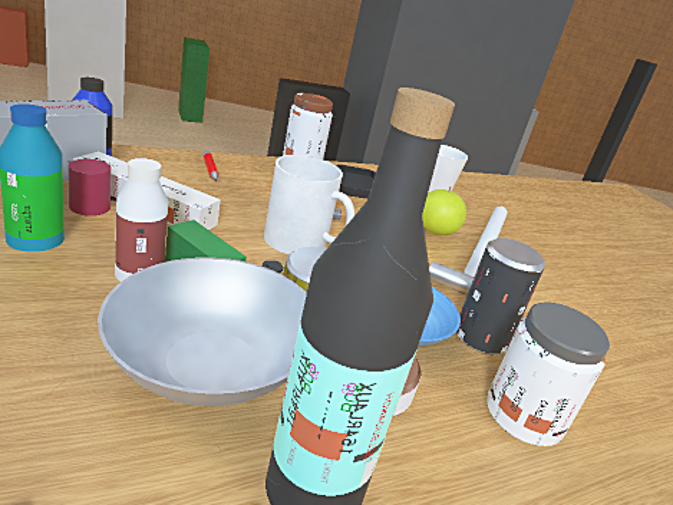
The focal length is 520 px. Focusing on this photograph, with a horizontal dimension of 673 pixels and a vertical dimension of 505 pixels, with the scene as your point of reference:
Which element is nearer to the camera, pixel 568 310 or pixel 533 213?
pixel 568 310

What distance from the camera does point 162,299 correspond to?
1.688 feet

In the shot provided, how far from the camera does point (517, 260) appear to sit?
532mm

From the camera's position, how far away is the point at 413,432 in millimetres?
467

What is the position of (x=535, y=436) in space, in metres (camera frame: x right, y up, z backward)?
(0.183, -0.169, -0.468)

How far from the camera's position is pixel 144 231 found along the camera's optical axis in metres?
0.539

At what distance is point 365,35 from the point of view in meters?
2.042

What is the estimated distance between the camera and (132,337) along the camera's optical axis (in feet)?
1.548

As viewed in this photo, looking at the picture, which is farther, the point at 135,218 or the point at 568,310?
the point at 135,218

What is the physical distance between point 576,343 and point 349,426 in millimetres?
227

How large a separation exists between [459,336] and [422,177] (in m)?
0.370

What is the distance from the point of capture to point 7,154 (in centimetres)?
53.3

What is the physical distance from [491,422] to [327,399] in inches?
9.85

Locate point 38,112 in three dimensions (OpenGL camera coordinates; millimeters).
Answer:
(-293, 139, -531)

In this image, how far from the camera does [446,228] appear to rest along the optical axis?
2.634ft

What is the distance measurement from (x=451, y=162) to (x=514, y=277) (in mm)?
438

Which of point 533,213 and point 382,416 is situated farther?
point 533,213
